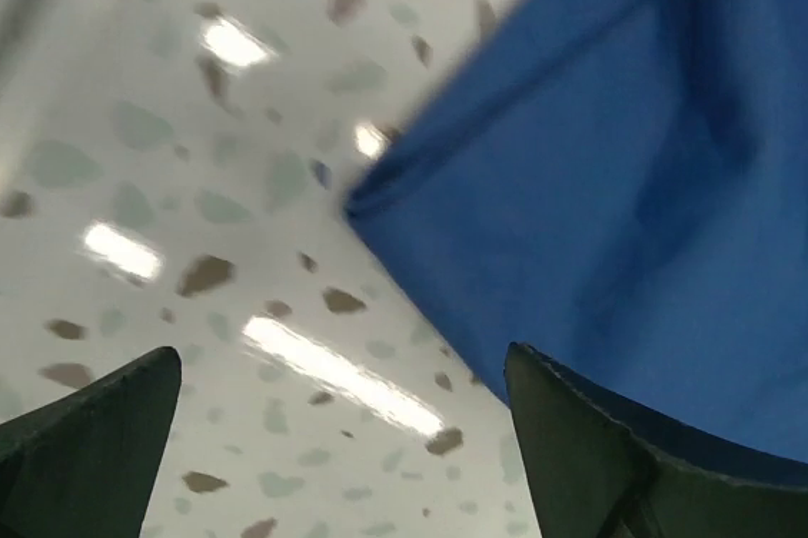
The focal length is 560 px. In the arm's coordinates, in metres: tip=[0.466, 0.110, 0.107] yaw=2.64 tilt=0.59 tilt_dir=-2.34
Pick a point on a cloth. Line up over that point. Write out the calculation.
Cloth: at (624, 170)
Going straight down, the gripper lands at: (313, 258)
Offset right in the picture ≈ 0.136 m
Offset up in the picture ≈ 0.036 m
Picture right, in the arm's axes = (cos(yaw), sin(yaw)) = (cos(2.64), sin(2.64)) = (-0.877, 0.481)
Picture up, in the arm's axes = (-sin(yaw), cos(yaw)) = (-0.481, -0.877)
Move = offset right × picture right + offset up × picture up = 0.136 × (-0.877, 0.481) + 0.036 × (-0.481, -0.877) = (-0.137, 0.034) m
Target = tip + move = (0.466, 0.110) + (-0.137, 0.034) = (0.329, 0.144) m
Distance to move = √((-0.137)² + 0.034²) = 0.141 m
Lined up before the move (within 0.02 m)? 0.141 ≥ 0.02, so no
